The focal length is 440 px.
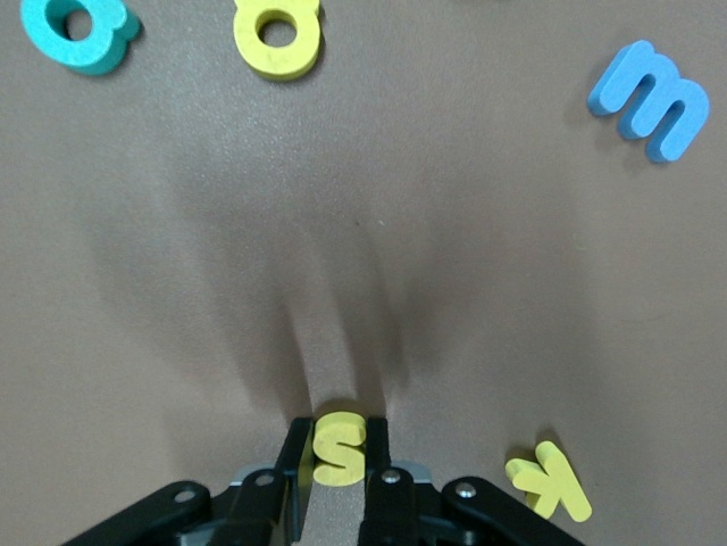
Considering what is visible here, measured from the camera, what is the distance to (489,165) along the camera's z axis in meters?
0.147

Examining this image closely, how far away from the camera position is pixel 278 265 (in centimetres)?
14.6

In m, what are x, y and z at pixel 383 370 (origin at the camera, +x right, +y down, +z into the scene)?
(0.006, 0.033, 0.156)

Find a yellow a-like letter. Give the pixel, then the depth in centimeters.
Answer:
[276,36], 13.4 centimeters

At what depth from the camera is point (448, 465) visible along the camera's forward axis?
0.166 metres

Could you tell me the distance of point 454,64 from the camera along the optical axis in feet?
0.461

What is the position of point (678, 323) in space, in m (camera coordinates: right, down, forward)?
(0.118, 0.017, 0.165)

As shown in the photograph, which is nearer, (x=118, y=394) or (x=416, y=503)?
(x=416, y=503)

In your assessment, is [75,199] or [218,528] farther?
[75,199]

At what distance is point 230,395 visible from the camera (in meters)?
0.152

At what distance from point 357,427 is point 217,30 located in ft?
0.440

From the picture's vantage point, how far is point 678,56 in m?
0.147

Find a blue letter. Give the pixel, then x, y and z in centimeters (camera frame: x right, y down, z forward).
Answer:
(649,101), at (9.2, -5.7, 14.2)

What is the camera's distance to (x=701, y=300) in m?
0.164

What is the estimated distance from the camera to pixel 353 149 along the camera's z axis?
5.60 inches

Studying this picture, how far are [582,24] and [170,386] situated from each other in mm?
182

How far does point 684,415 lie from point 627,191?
93mm

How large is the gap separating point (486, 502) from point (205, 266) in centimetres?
10.7

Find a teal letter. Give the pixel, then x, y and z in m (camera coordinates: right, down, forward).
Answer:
(80, 29), at (-0.084, -0.073, 0.128)

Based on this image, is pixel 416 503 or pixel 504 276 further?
pixel 504 276
